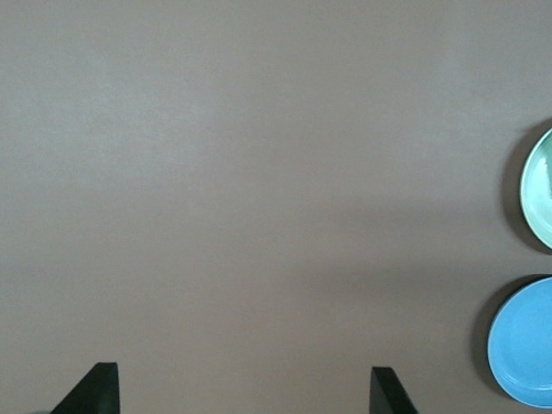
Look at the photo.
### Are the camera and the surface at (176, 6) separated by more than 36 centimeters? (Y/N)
Y

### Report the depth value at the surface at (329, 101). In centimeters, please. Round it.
approximately 57 centimeters

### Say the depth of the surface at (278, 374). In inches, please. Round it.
approximately 24 inches

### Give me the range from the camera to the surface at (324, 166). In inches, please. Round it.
approximately 23 inches

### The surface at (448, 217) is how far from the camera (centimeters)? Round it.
approximately 59 centimeters

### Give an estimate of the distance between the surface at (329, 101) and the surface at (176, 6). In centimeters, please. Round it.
approximately 23 centimeters

